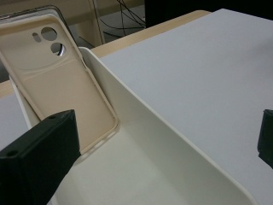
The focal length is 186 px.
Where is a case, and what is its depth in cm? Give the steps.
Position in the image: (53, 85)
Edges: (16, 13), (93, 145)
Size in pixels = sqrt((93 - 16)^2 + (145 - 13)^2) = 153 px
Real size ≈ 18.2 cm
Distance from the camera = focal length * real size / size in pixels = 186 * 18.2 / 153 = 22.1 cm
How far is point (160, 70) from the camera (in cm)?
38.1
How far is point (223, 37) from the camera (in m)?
0.480
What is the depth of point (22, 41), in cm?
21.4
